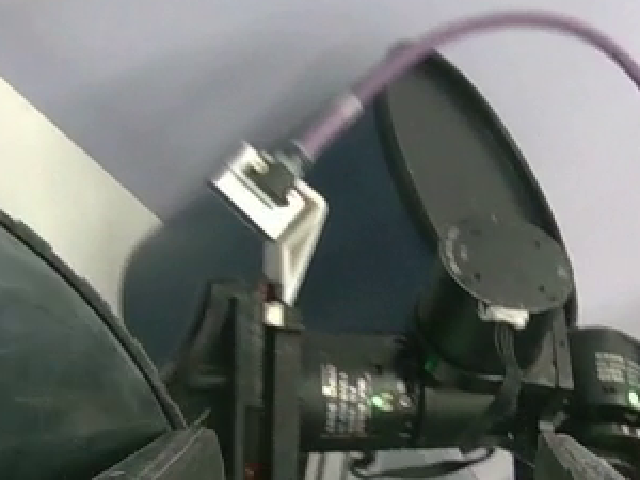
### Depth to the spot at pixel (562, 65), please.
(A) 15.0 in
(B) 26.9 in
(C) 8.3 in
(B)

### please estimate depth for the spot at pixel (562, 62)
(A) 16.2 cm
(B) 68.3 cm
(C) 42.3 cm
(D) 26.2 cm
(B)

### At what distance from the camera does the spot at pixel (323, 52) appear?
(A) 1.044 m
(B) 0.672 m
(B)

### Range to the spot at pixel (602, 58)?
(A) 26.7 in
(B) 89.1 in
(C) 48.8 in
(A)

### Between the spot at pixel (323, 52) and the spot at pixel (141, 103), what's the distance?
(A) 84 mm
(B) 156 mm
(B)

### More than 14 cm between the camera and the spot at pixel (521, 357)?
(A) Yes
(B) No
(A)

